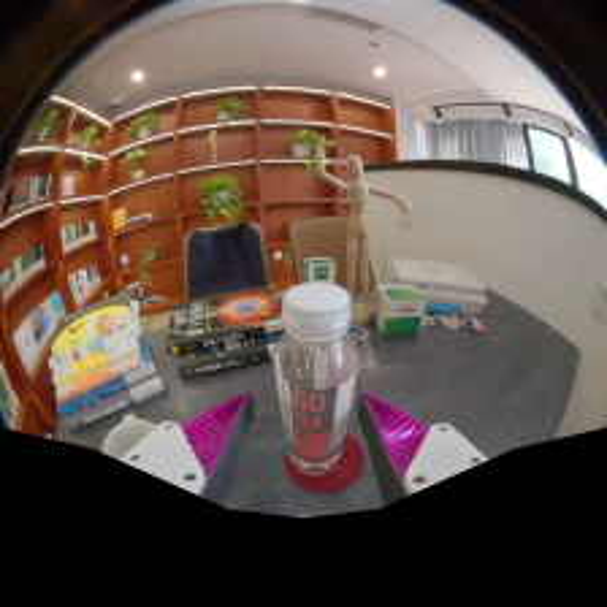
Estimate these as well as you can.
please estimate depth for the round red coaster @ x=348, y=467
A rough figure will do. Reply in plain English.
Close to 20 cm.
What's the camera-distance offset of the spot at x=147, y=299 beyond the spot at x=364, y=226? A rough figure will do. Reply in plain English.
The spot at x=147, y=299 is farther by 182 cm.
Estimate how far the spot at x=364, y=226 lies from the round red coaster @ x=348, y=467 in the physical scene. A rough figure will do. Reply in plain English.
roughly 38 cm
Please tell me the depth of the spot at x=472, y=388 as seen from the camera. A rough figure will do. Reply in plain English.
28 cm or so.
